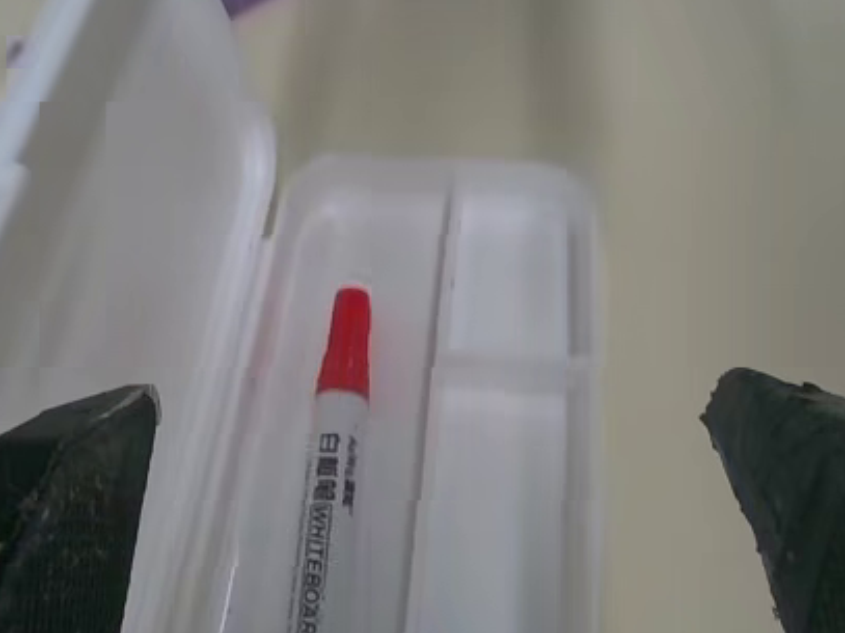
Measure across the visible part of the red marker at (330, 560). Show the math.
True size ~ 1.3 cm
Edge pixels: (294, 558), (350, 562)
Size in pixels = sqrt((350 - 294)**2 + (562 - 558)**2) = 56 px
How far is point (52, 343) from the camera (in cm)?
14.6
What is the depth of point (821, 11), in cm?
27.6
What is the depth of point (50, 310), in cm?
14.4
